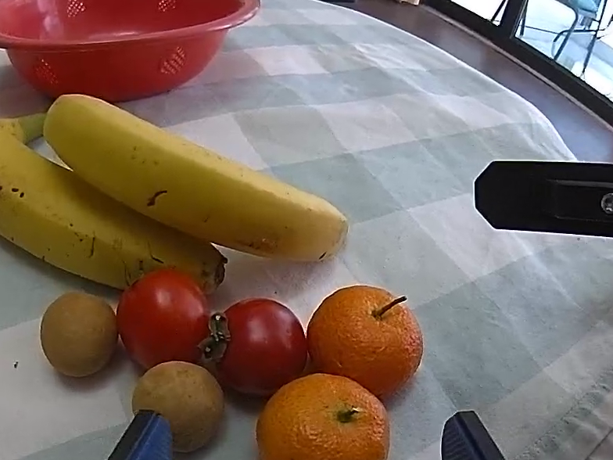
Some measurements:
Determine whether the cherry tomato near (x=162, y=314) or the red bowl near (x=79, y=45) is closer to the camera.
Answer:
Of the red bowl near (x=79, y=45) and the cherry tomato near (x=162, y=314), the one nearer the lens is the cherry tomato.
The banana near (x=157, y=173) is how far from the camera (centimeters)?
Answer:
The banana near (x=157, y=173) is at a depth of 15 cm.
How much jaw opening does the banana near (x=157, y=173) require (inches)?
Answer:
The physical width of the banana near (x=157, y=173) comes out to 1 in.
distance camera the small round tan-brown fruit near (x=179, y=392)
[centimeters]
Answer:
In camera coordinates, the small round tan-brown fruit near (x=179, y=392) has a depth of 13 cm.
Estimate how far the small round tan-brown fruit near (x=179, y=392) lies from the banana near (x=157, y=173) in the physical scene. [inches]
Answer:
As the crow flies, the banana near (x=157, y=173) to the small round tan-brown fruit near (x=179, y=392) is 3 in.
